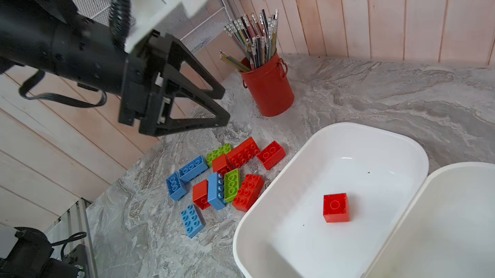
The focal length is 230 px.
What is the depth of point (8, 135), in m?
0.563
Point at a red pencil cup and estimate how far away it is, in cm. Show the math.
Location: (266, 81)
Edge pixels: (260, 67), (284, 110)
Apparent span = sqrt((284 - 260)**2 + (110 - 67)**2) = 49 px
Actual span ~ 11.0 cm
Distance = focal length * actual span / apparent span = 230 * 11.0 / 49 = 51.6 cm
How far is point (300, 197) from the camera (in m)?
0.370
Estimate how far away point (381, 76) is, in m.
0.479
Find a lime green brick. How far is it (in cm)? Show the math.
Location: (224, 148)
Edge pixels: (206, 161), (230, 144)
Apparent span = sqrt((230 - 206)**2 + (161 - 144)**2) = 29 px
Actual span ~ 6.5 cm
Distance = focal length * actual span / apparent span = 230 * 6.5 / 29 = 51.6 cm
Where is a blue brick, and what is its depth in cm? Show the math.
Location: (187, 173)
Edge pixels: (179, 178), (205, 161)
Apparent span = sqrt((205 - 179)**2 + (178 - 161)**2) = 31 px
Actual span ~ 6.7 cm
Distance = focal length * actual span / apparent span = 230 * 6.7 / 31 = 49.7 cm
